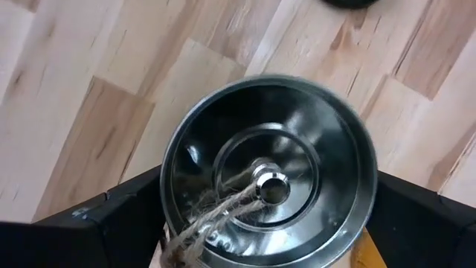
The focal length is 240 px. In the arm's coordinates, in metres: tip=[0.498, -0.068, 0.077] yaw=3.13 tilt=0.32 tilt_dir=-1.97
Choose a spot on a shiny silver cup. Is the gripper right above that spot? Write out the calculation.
Shiny silver cup: pixel (268, 175)
Spot straight below the gripper: (262, 177)
Error right in the image: about -0.004 m
Error up in the image: about 0.007 m
Image right, in the arm's axes = (cos(yaw), sin(yaw)) = (cos(3.13), sin(3.13)) = (-1.000, 0.012)
Image up, in the arm's axes = (-sin(yaw), cos(yaw)) = (-0.012, -1.000)
Move = error right * image right + error up * image up = -0.004 * (-1.000, 0.012) + 0.007 * (-0.012, -1.000) = (0.004, -0.007) m
New position = tip + move = (0.498, -0.068) + (0.004, -0.007) = (0.502, -0.075) m
Length of the move = sqrt(0.004^2 + (-0.007)^2) = 0.008 m
Lined up (within 0.02 m)? 0.008 < 0.02, so yes
